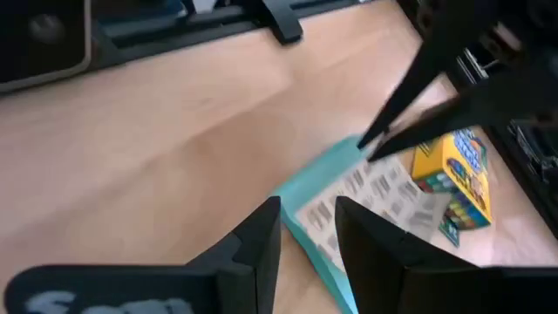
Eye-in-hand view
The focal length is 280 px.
Left of the end effector or right of it, where's the yellow-green crayon box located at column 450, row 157? Answer: right
How far should the end effector advance along its axis to be level with the yellow-green crayon box? Answer: 11.8 cm
